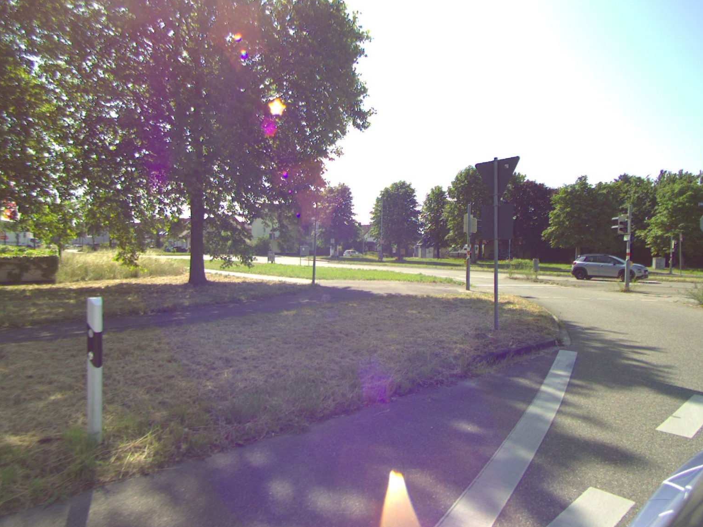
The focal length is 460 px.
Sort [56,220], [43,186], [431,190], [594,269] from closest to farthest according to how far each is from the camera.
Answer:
[43,186] < [56,220] < [594,269] < [431,190]

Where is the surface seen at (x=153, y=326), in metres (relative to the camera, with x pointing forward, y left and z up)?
(8.88, 3.96, -1.21)

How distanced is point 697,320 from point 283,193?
1467 cm

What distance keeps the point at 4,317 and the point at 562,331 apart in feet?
37.6

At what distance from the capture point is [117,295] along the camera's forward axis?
54.6ft

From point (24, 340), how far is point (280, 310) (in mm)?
5472

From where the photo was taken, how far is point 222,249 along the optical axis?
853 inches

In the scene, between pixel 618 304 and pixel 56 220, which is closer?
pixel 618 304

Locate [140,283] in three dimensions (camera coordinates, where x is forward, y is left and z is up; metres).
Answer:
(21.09, 10.08, -0.94)

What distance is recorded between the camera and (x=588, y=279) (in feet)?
89.6

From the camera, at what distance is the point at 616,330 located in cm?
968

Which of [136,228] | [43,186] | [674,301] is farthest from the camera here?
[136,228]

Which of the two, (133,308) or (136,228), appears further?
(136,228)

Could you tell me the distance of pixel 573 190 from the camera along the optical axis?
52168mm

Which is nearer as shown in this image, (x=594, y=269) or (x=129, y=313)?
(x=129, y=313)

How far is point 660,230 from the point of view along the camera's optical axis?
53167 millimetres

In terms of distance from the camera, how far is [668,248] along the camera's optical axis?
55883mm

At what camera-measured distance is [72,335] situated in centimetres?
754

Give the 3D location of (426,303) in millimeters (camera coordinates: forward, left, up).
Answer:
(13099, -2081, -1068)

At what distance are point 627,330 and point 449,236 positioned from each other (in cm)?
5023

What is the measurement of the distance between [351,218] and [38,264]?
168 feet

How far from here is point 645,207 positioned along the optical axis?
206ft

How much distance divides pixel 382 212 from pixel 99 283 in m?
44.4
